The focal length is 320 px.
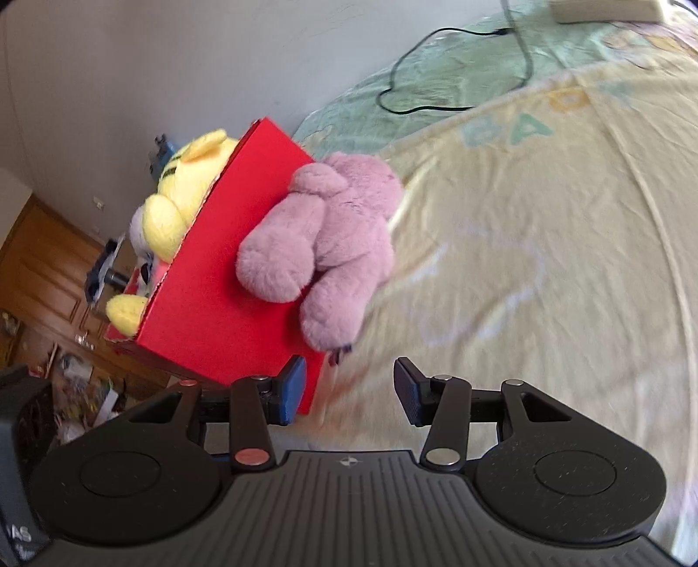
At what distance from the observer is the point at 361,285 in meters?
0.203

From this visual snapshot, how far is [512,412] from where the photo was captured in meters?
0.070

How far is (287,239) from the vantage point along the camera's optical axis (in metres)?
0.161

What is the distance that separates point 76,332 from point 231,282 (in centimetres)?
269.5

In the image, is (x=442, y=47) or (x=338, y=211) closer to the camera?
(x=338, y=211)

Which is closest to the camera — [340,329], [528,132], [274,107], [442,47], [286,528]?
[286,528]

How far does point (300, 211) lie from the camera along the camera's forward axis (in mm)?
181

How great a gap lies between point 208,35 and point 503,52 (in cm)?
60.5

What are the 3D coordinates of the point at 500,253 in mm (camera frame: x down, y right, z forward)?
(-18, 88, 177)

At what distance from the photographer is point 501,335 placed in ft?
0.502

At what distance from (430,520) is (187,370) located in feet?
0.545

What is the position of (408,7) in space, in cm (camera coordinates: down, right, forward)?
(-46.8, 9.7, 39.6)

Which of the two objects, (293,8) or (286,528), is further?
(293,8)

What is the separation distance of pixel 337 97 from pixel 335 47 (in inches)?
4.51

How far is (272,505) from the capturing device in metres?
0.043

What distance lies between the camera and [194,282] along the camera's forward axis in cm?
17.1

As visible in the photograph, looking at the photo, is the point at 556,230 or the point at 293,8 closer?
the point at 556,230

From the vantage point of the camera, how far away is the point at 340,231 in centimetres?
19.5

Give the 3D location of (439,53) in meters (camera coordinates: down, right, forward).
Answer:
(-0.354, 0.136, 0.397)

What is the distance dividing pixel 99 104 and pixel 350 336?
119.0cm

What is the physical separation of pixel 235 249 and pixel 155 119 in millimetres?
916

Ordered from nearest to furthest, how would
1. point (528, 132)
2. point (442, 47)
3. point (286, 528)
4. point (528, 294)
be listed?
point (286, 528) → point (528, 294) → point (528, 132) → point (442, 47)

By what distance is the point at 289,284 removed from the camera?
158 mm
